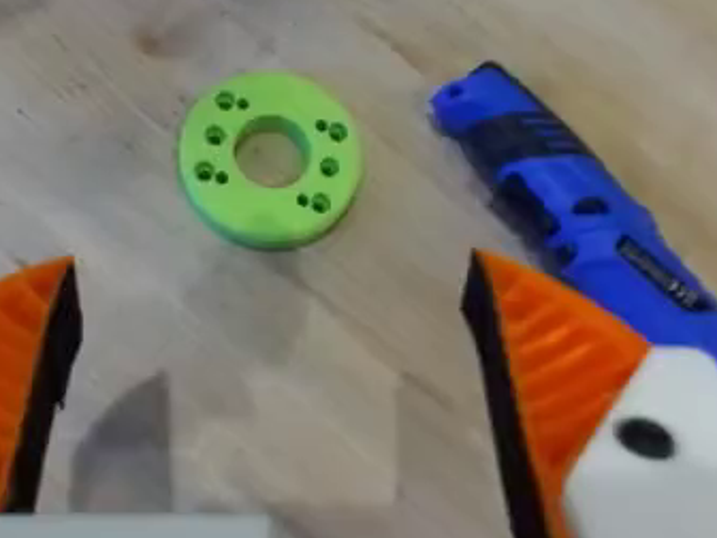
**Question:** Of the point at column 570, row 156 and the point at column 622, row 48, which sits deeper in the scene?
**Answer:** That would be the point at column 622, row 48.

**Question:** Can you tell how far the point at column 709, row 338 is from the camera?
**Answer:** I'd estimate 0.366 meters.

**Question:** Can you estimate how far the point at column 536, row 120 is from the point at column 709, row 338?
**Answer:** 0.123 meters

**Question:** the camera and the point at column 342, row 206 more than 0.66 meters apart? True or false?
**Answer:** false

**Question:** distance from camera to the point at column 272, row 351?
**Answer:** Depth: 0.371 meters.

